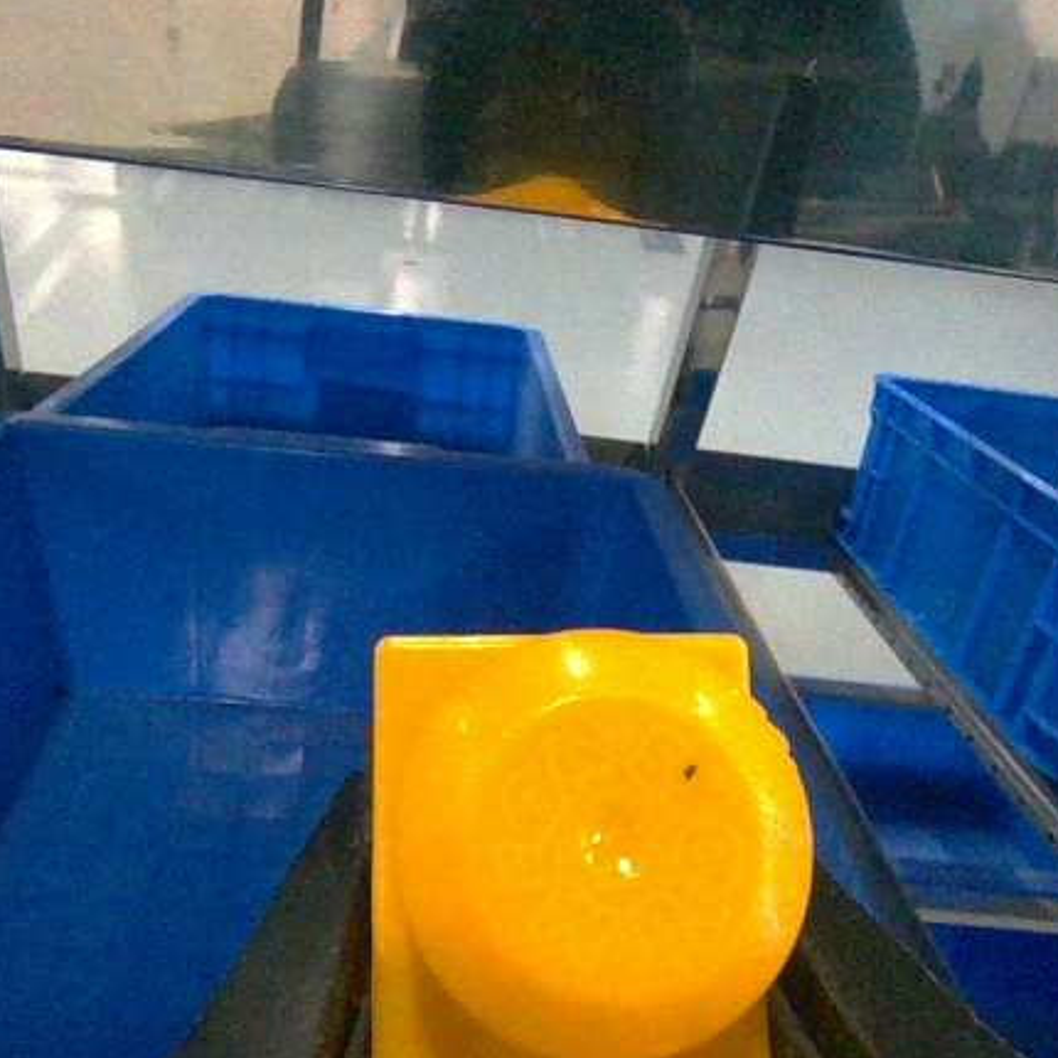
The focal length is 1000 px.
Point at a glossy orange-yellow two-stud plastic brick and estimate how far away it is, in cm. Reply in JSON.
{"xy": [596, 825], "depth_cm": 6.6}
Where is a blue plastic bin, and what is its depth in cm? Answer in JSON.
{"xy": [458, 385], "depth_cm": 95.2}
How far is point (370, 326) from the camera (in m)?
0.944
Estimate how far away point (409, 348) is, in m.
0.945
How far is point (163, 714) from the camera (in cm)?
58.7
